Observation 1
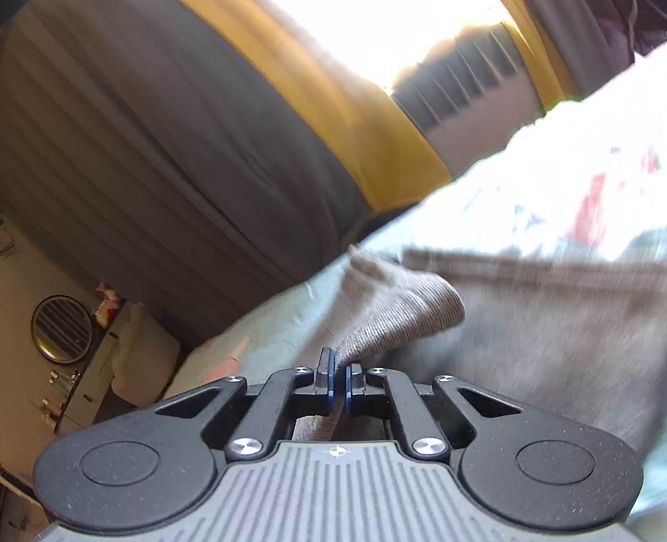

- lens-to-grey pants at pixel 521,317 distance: 17 centimetres
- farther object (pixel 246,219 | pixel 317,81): pixel 246,219
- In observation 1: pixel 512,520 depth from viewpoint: 3 centimetres
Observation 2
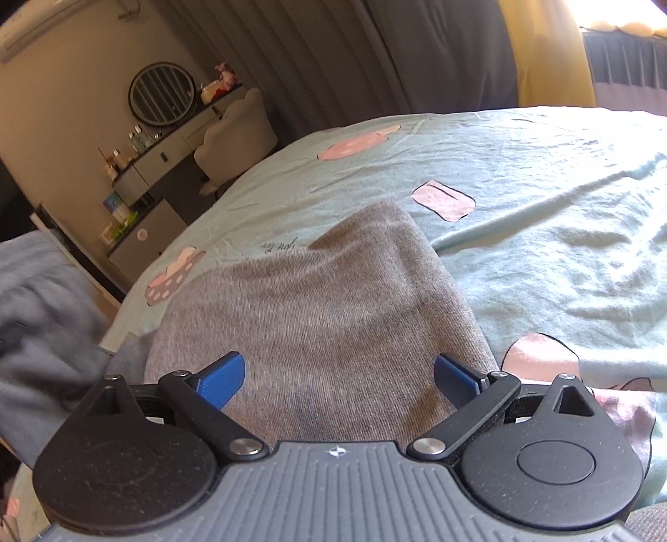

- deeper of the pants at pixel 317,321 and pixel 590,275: the pants at pixel 317,321
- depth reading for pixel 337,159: 50 centimetres
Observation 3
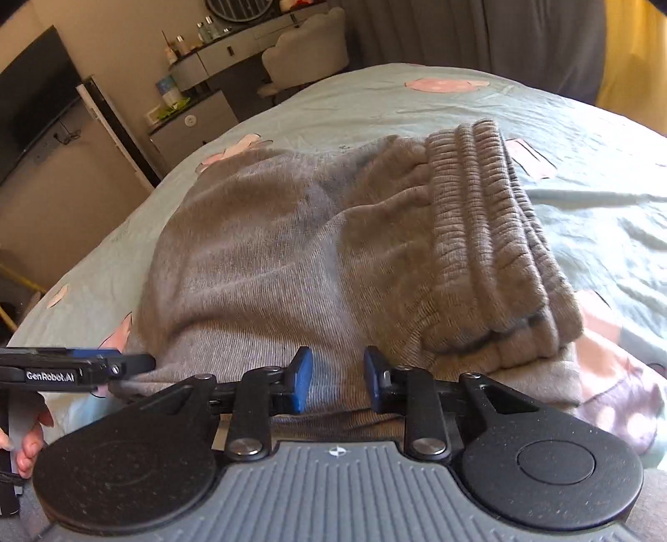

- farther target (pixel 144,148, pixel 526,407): pixel 144,148
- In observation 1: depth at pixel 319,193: 107 centimetres
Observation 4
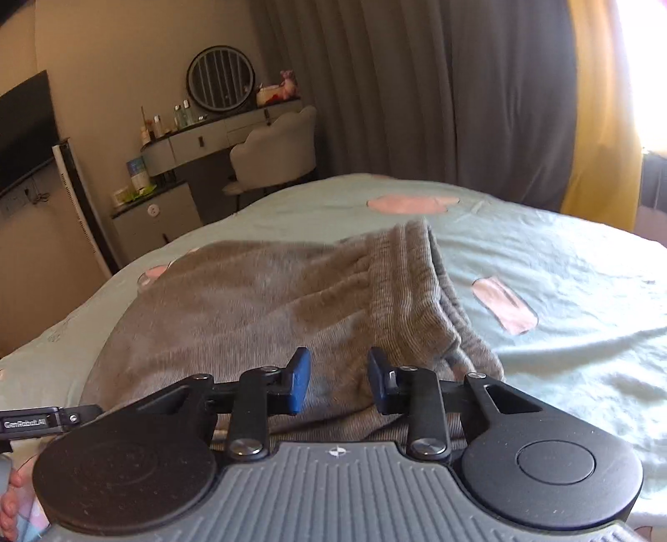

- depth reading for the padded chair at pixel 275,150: 132 centimetres
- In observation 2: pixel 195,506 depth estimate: 4 centimetres
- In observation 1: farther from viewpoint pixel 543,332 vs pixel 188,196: pixel 188,196
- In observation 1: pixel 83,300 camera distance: 157 centimetres
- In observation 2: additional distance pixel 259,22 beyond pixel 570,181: 88 centimetres
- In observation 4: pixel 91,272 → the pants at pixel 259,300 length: 177 centimetres
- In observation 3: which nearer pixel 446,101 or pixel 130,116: pixel 446,101
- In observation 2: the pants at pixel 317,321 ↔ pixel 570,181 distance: 26 centimetres
